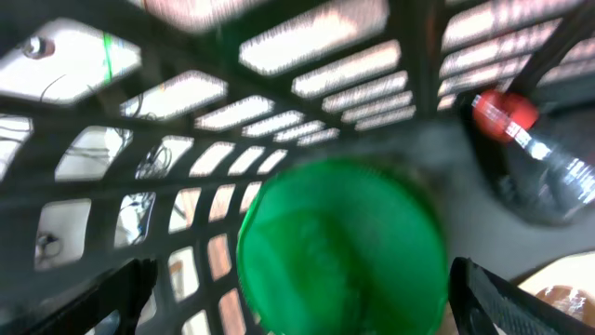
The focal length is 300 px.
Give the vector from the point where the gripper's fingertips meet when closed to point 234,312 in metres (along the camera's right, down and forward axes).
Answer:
(-0.032, 0.040, 0.059)

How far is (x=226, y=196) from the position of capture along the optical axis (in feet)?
0.494

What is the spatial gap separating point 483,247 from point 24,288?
6.99 inches

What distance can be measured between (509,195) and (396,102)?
6.3 centimetres

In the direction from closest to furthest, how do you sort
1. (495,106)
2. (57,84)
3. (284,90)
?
(57,84)
(284,90)
(495,106)

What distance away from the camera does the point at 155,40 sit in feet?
0.150

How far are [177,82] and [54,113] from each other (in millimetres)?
26

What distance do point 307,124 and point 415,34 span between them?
0.200 feet

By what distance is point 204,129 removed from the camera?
0.094m

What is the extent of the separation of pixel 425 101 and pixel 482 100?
21 mm

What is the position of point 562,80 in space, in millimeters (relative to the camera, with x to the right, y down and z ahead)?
(104, -34, 117)

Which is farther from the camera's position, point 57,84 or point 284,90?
point 284,90

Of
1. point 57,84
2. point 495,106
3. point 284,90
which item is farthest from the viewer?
point 495,106

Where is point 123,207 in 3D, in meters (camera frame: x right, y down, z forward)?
(-0.060, 0.013, 0.102)

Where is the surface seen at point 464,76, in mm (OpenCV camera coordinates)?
(54, -30, 97)

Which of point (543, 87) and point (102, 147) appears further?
point (543, 87)

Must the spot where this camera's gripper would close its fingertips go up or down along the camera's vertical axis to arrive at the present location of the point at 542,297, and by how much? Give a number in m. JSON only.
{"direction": "down", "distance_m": 0.021}

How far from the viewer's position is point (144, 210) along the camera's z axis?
0.361ft

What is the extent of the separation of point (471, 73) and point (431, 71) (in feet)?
0.063

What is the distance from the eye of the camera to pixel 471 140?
0.405ft

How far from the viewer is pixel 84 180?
0.280ft

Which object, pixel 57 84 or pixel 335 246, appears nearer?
pixel 57 84

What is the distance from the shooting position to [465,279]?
0.086 meters

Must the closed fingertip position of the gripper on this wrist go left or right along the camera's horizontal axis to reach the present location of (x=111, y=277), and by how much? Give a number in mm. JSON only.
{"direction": "left", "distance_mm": 48}

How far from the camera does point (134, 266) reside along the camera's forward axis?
8.9 centimetres

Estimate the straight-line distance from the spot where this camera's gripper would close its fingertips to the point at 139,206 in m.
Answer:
0.061

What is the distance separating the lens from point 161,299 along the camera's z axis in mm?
121
